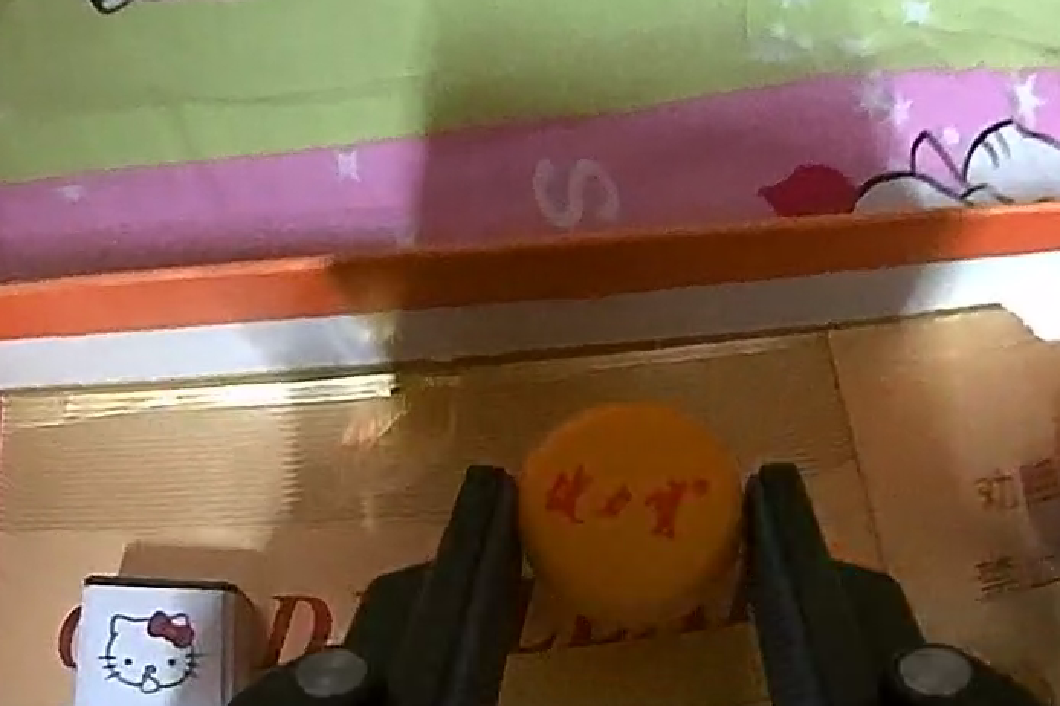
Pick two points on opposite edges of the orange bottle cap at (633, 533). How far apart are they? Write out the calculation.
Actual span ≈ 3.0 cm
Opposite edges: (624, 403), (641, 636)
Apparent span = √((641 − 624)² + (636 − 403)²) = 234 px
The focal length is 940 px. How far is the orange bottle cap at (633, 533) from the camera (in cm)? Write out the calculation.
Depth = focal length × actual span / apparent span = 940 × 3.0 / 234 = 12.1 cm
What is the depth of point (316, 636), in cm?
12.3
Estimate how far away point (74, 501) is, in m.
0.13
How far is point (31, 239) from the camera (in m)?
0.15
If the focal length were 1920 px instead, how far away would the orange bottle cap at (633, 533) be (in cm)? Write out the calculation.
Depth = focal length × actual span / apparent span = 1920 × 3.0 / 234 = 24.6 cm
